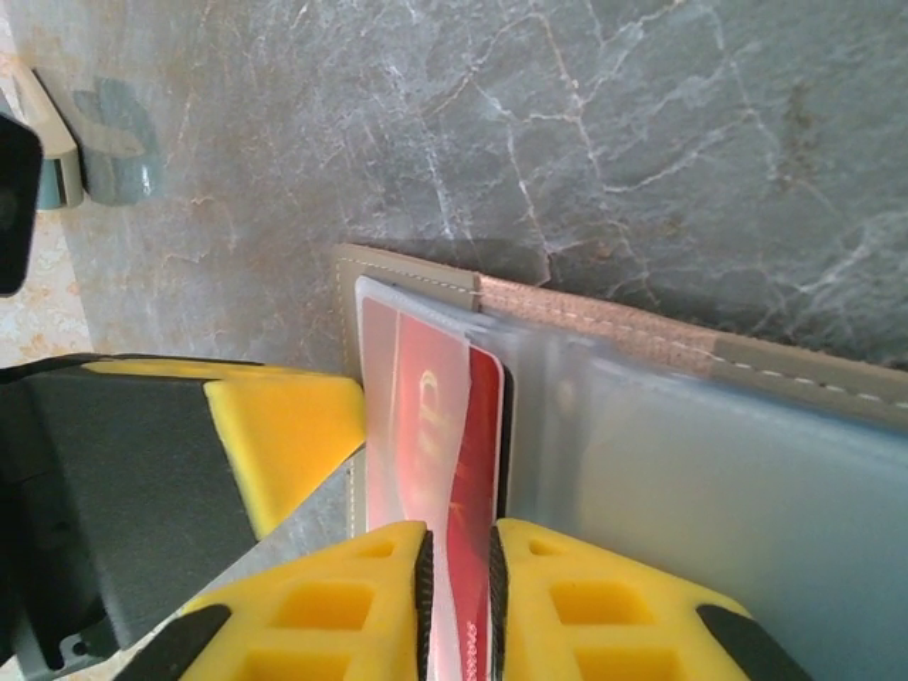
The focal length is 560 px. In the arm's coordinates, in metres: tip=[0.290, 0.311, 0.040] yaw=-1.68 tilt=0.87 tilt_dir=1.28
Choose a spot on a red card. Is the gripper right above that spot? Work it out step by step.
Red card: pixel (433, 386)
Going straight down, the gripper lands at: (497, 524)
Gap right in the image ≈ -0.019 m
Gap up in the image ≈ 0.019 m
Image right, in the arm's axes = (cos(yaw), sin(yaw)) = (cos(-1.68), sin(-1.68)) = (-0.109, -0.994)
Image up, in the arm's axes = (-sin(yaw), cos(yaw)) = (0.994, -0.109)
Move = gap right × image right + gap up × image up = -0.019 × (-0.109, -0.994) + 0.019 × (0.994, -0.109) = (0.021, 0.017) m
Goal = tip + move = (0.290, 0.311) + (0.021, 0.017) = (0.311, 0.328) m
Distance to move = √(0.021² + 0.017²) = 0.027 m
Lined up (within 0.02 m)? 0.027 ≥ 0.02, so no
